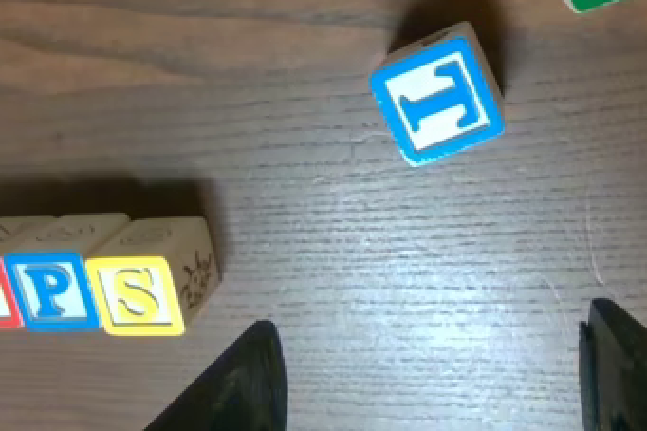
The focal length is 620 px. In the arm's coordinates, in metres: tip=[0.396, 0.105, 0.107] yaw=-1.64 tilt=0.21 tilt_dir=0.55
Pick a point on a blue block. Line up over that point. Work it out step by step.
Blue block: pixel (431, 88)
Spot straight below the gripper: (459, 152)
Offset right in the picture ≈ -0.006 m
Offset up in the picture ≈ 0.028 m
Picture right, in the arm's axes = (cos(yaw), sin(yaw)) = (cos(-1.64), sin(-1.64)) = (-0.069, -0.998)
Picture up, in the arm's axes = (-sin(yaw), cos(yaw)) = (0.998, -0.069)
Move = offset right × picture right + offset up × picture up = -0.006 × (-0.069, -0.998) + 0.028 × (0.998, -0.069) = (0.028, 0.004) m
Target = tip + move = (0.396, 0.105) + (0.028, 0.004) = (0.424, 0.109) m
Distance to move = √(0.028² + 0.004²) = 0.028 m
Already lined up (within 0.02 m)? 0.028 ≥ 0.02, so no
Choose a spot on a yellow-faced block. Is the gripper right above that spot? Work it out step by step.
Yellow-faced block: pixel (131, 280)
Spot straight below the gripper: (459, 152)
Offset right in the picture ≈ -0.104 m
Offset up in the picture ≈ -0.040 m
Picture right, in the arm's axes = (cos(yaw), sin(yaw)) = (cos(-1.64), sin(-1.64)) = (-0.069, -0.998)
Picture up, in the arm's axes = (-sin(yaw), cos(yaw)) = (0.998, -0.069)
Move = offset right × picture right + offset up × picture up = -0.104 × (-0.069, -0.998) + (-0.040) × (0.998, -0.069) = (-0.033, 0.107) m
Target = tip + move = (0.396, 0.105) + (-0.033, 0.107) = (0.363, 0.212) m
Distance to move = √((-0.033)² + 0.107²) = 0.112 m
Lined up (within 0.02 m)? 0.112 ≥ 0.02, so no
